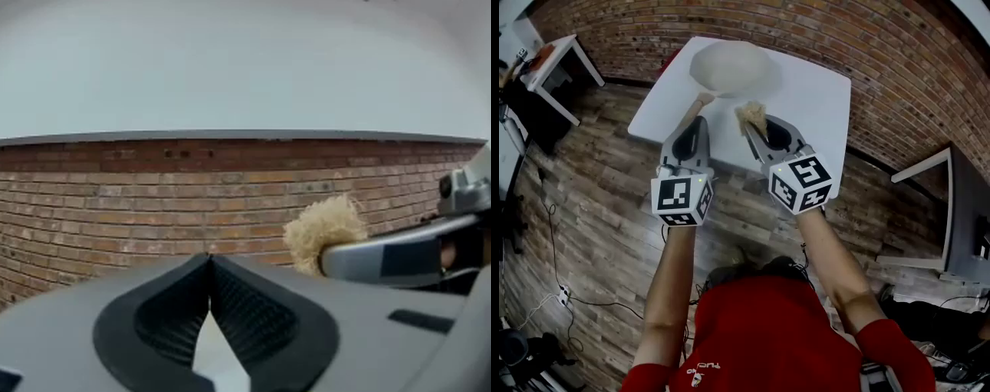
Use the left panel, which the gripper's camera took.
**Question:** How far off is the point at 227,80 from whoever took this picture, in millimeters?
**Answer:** 809 millimeters.

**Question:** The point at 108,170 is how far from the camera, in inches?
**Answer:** 30.9 inches.

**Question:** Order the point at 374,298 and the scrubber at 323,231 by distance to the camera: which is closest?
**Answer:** The point at 374,298.

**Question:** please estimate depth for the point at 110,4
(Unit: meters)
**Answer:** 0.765 meters.

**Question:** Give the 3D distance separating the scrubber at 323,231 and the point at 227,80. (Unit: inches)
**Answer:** 34.2 inches.

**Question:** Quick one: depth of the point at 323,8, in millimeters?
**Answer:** 1066 millimeters.

